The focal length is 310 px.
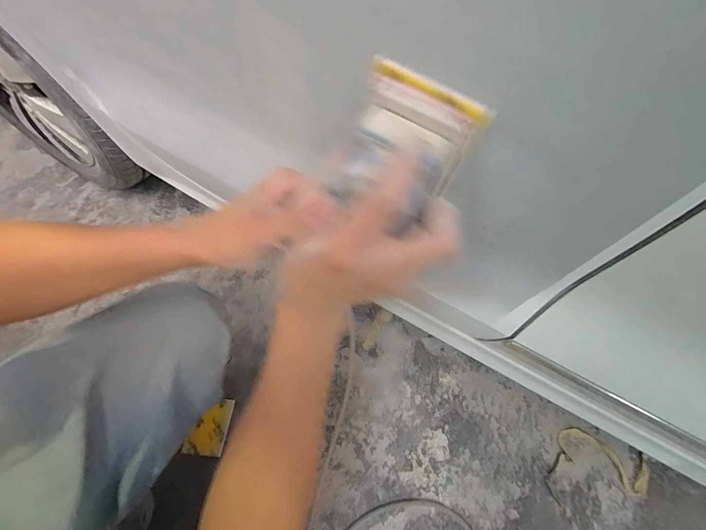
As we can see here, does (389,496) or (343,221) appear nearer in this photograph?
(343,221)

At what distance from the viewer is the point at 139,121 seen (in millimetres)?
445

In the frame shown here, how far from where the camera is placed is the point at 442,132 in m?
0.197

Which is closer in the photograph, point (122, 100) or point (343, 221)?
point (343, 221)

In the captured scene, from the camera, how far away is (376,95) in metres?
0.201

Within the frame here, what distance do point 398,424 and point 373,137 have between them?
616mm

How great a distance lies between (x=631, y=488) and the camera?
59.2 cm

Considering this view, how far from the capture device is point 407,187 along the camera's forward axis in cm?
19.3

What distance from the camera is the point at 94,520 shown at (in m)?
0.335

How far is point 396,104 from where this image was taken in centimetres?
19.7

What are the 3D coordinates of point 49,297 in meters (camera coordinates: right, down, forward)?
(-0.251, 0.027, 0.259)

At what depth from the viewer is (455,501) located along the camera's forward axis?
58.7 cm

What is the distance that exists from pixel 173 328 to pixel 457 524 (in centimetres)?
60.6

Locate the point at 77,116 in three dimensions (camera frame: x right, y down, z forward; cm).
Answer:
(-54.3, -29.3, 61.5)

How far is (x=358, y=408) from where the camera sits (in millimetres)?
660

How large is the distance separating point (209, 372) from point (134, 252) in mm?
187

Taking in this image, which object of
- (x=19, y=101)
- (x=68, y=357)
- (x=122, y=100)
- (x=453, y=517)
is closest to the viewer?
(x=68, y=357)

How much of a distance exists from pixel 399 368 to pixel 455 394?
0.428 ft

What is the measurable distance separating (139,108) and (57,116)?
44.6 cm

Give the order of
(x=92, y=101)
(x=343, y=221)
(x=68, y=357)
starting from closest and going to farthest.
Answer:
(x=343, y=221) < (x=68, y=357) < (x=92, y=101)

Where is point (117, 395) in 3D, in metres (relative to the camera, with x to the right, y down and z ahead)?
(-0.243, 0.135, 0.322)

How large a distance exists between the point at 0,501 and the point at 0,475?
2.2cm

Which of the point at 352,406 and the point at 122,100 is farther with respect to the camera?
the point at 352,406
